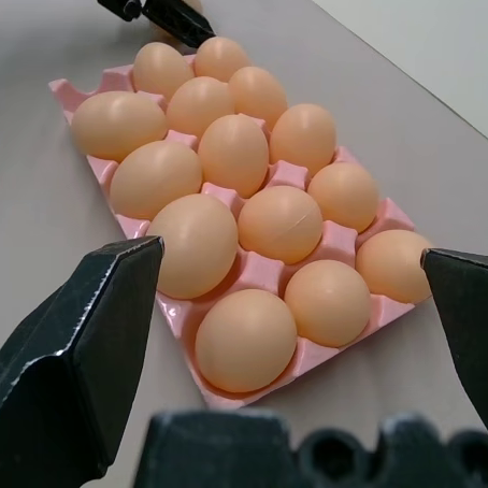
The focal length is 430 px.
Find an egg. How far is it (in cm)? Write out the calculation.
Location: (246, 332)
Edges: (207, 380), (283, 303)
Size in pixels = √((283 − 207)² + (380 − 303)²) = 108 px
Real size ≈ 4.3 cm
Distance from the camera = focal length × real size ÷ size in pixels = 430 × 4.3 ÷ 108 = 17.1 cm
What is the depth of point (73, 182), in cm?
25.5
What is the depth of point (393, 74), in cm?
39.8
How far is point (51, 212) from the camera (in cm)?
23.7
